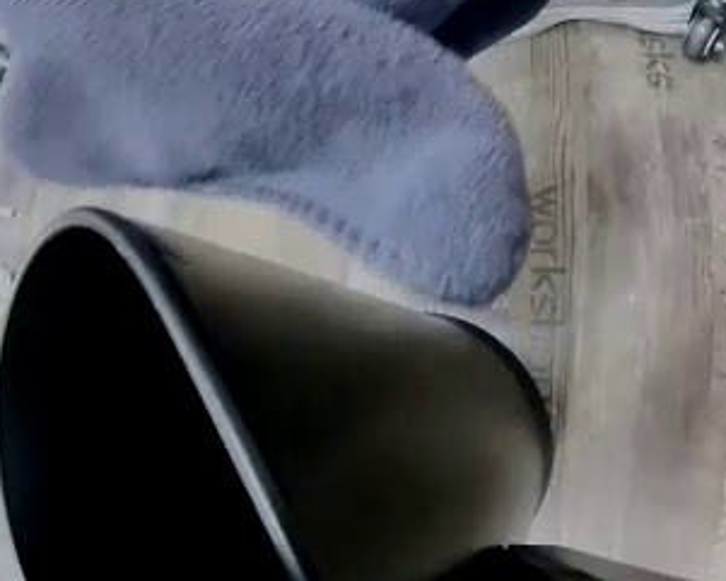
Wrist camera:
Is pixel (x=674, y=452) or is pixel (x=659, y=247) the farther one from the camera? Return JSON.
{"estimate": "pixel (x=659, y=247)"}
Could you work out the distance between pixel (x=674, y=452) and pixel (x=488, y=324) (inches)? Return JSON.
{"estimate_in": 6.9}
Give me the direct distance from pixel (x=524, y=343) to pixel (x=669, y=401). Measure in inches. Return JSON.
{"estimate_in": 4.7}
